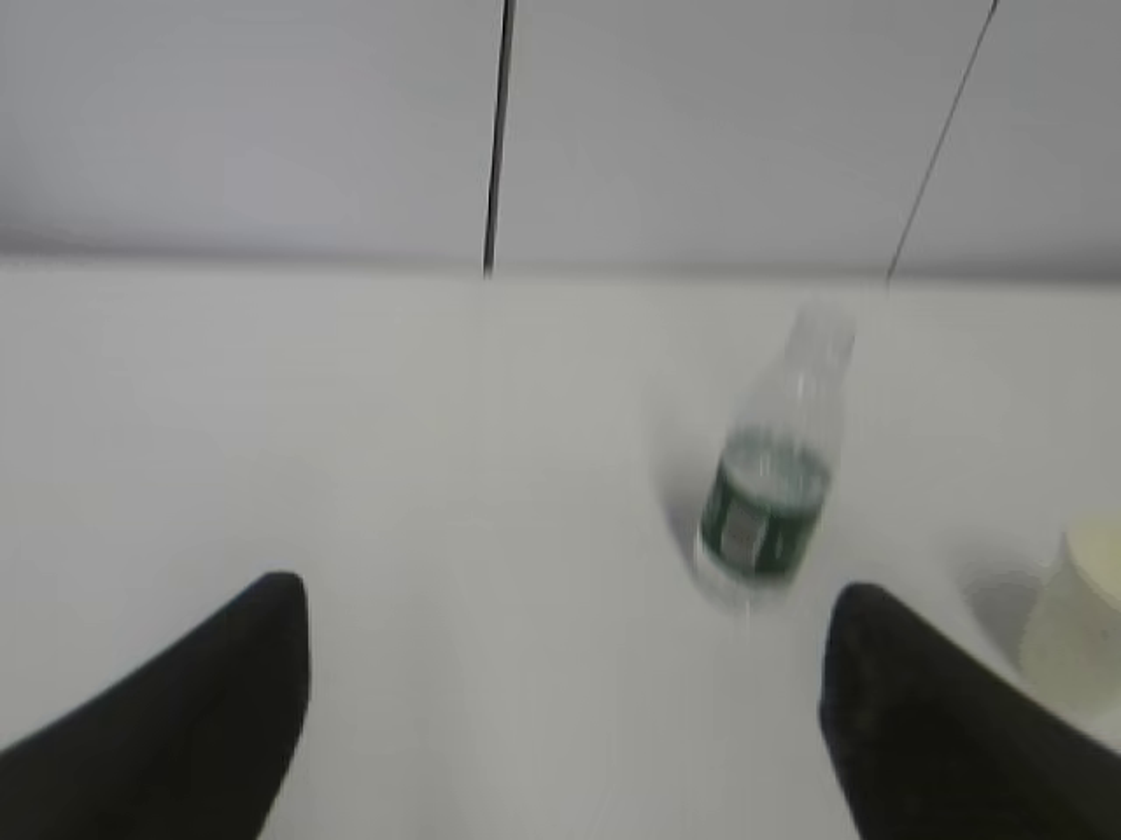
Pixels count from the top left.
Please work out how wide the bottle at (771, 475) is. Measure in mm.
approx. 56 millimeters
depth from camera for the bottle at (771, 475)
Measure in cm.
approx. 42.3 centimeters
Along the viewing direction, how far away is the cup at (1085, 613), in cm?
approx. 40.4 centimeters
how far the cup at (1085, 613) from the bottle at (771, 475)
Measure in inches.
approx. 6.1 inches
